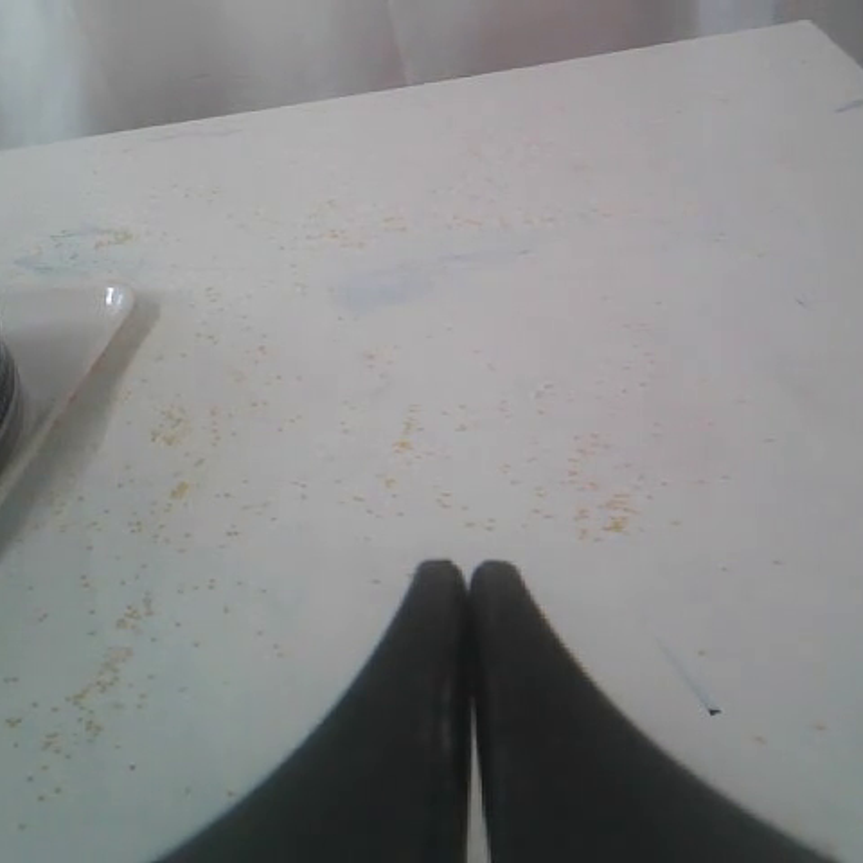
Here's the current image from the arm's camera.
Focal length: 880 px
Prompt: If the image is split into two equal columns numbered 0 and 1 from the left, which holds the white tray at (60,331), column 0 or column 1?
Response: Column 0

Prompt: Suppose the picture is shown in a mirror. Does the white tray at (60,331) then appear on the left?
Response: No

